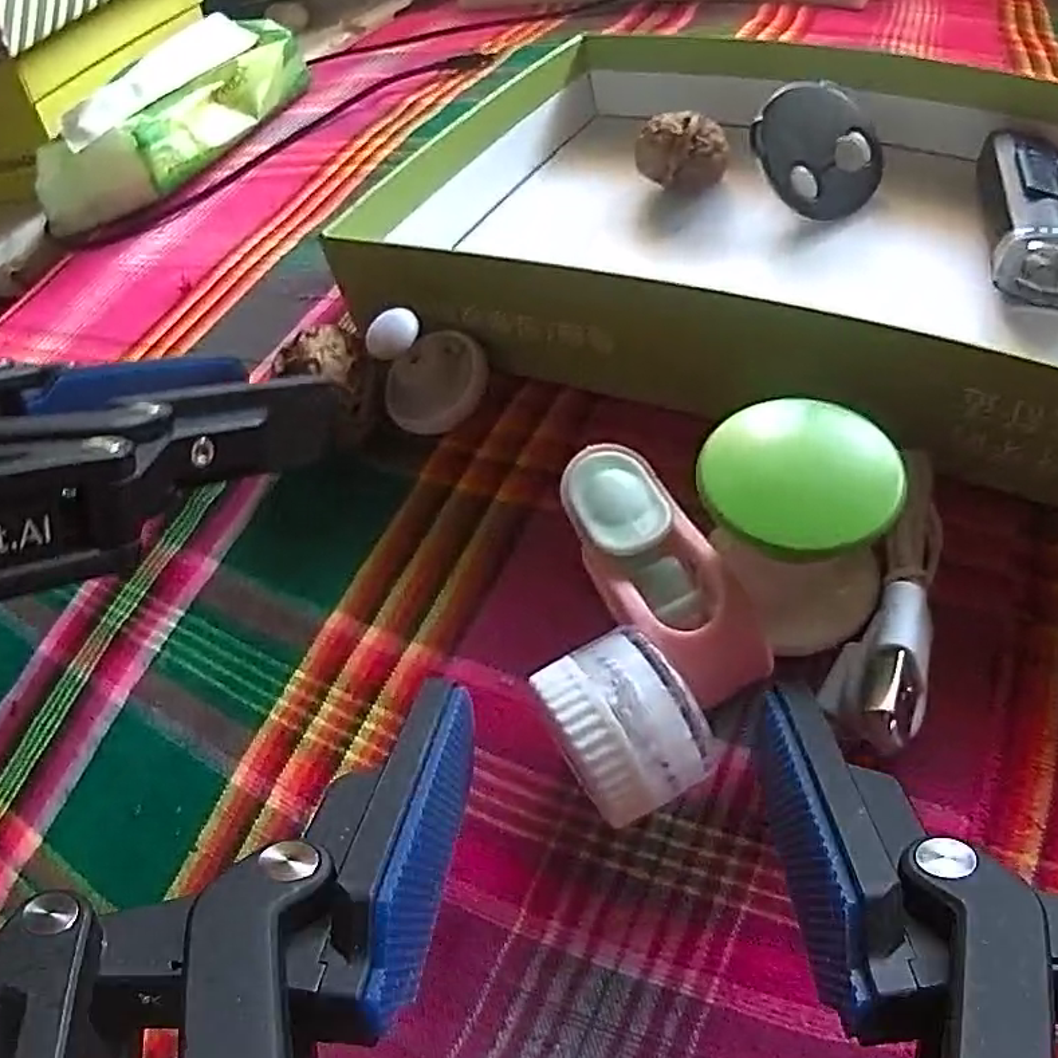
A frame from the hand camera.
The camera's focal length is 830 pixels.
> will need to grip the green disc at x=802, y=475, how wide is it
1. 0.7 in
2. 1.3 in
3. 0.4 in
2.
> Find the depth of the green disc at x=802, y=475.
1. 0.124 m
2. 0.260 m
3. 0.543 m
1.
